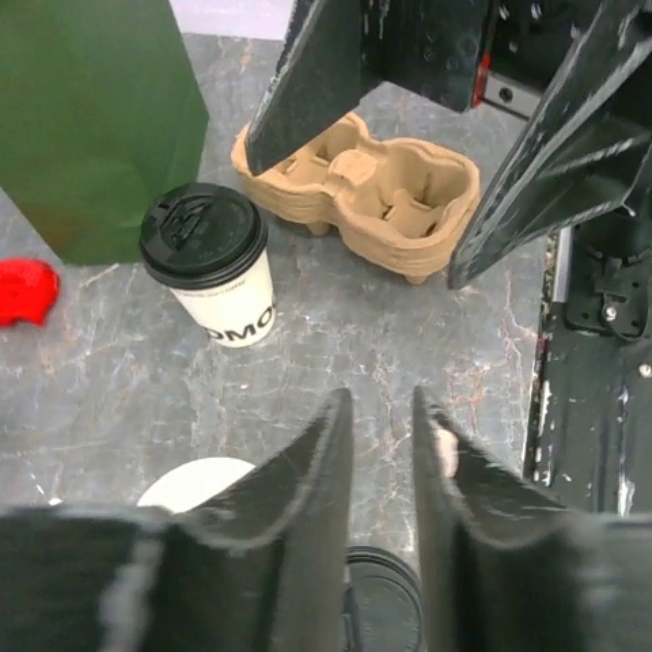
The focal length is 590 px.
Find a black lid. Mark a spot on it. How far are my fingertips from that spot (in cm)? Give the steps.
Where the fingertips would meet: at (380, 401), depth ≈ 14.9 cm
Black lid: at (204, 230), depth ≈ 40.7 cm
Ahead = object depth − fingertip depth = 40.7 − 14.9 = 25.8 cm
Right of the fingertips ≈ -12.6 cm
Down from the fingertips ≈ -8.6 cm
Total distance = √(ahead² + right² + down²) = √(25.8² + (-12.6)² + (-8.6)²) = 30.0 cm
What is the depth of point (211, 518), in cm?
7.3
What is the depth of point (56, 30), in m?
0.357
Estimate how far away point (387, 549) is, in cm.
40.1
